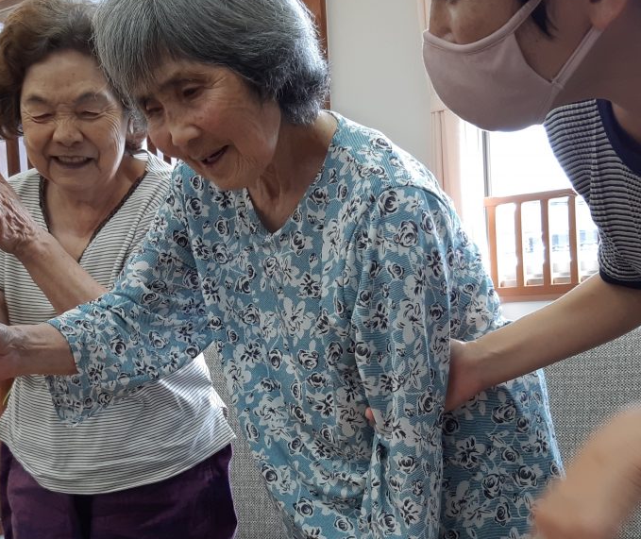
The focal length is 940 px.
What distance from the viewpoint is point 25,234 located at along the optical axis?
156cm

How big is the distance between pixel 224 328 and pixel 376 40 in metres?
4.68

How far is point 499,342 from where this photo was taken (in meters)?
1.08

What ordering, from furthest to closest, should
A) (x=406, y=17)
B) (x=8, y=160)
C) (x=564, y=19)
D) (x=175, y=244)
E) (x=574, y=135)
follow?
(x=406, y=17), (x=8, y=160), (x=175, y=244), (x=574, y=135), (x=564, y=19)

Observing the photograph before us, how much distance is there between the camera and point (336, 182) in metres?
1.12

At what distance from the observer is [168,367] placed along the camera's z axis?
1390 millimetres

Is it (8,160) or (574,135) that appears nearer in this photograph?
(574,135)

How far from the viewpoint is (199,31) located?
111cm

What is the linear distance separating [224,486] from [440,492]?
59cm

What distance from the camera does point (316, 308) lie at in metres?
1.11

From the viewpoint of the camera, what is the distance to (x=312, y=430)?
1.14m

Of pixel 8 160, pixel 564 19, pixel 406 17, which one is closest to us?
pixel 564 19

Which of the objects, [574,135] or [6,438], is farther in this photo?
[6,438]

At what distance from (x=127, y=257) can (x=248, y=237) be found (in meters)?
0.45

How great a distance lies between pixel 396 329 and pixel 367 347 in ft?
0.14

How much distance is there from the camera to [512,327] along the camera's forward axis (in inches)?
42.9

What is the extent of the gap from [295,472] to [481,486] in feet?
0.75

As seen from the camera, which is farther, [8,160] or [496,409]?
[8,160]

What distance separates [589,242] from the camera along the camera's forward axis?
16.9 ft

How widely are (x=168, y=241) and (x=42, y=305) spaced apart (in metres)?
0.43

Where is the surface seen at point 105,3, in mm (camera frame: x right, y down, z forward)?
(-264, -325, 1184)

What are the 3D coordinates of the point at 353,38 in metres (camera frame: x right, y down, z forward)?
(0.20, -1.39, 5.80)

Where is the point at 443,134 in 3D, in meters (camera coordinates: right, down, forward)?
(0.69, -0.75, 5.38)
